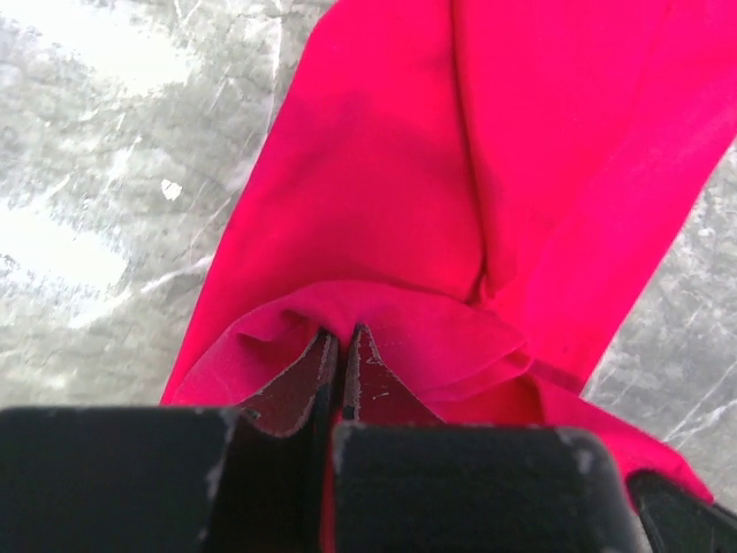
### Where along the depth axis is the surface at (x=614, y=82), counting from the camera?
~20.0 centimetres.

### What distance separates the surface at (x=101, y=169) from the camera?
~16.1 centimetres.

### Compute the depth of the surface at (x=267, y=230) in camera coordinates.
~18.1 centimetres.

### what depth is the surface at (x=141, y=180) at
~16.6 centimetres.

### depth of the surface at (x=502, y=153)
~19.1 centimetres.

